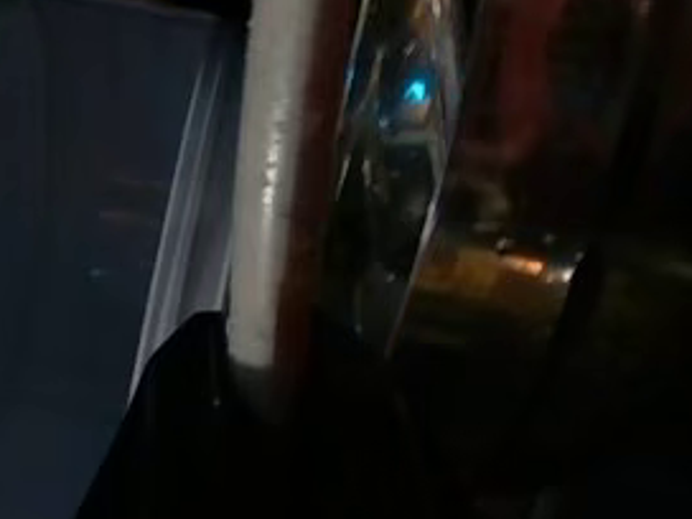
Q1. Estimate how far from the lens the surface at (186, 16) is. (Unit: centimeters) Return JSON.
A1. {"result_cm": 37.8}

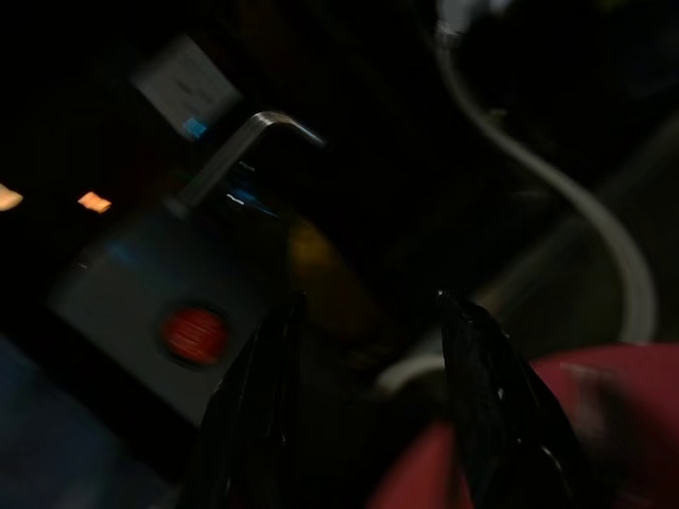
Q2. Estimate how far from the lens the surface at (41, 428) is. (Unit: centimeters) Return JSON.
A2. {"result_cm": 36.6}

